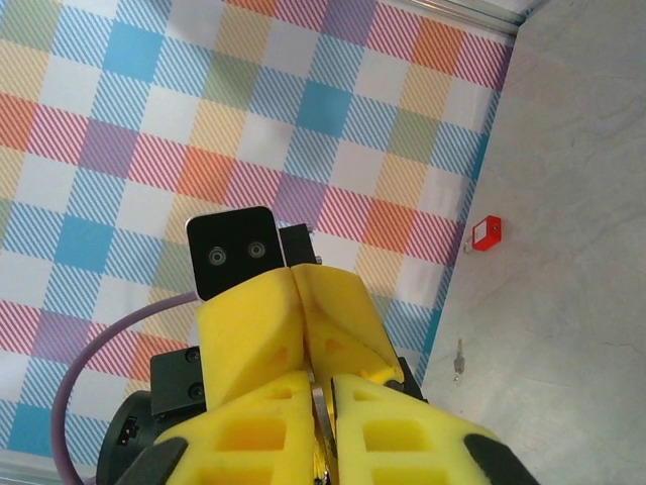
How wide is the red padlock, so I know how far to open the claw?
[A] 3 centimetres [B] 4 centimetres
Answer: [B] 4 centimetres
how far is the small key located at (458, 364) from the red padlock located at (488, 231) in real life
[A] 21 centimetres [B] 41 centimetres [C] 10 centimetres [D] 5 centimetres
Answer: [A] 21 centimetres
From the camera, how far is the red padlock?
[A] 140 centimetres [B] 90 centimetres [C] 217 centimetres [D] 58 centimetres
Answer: [D] 58 centimetres
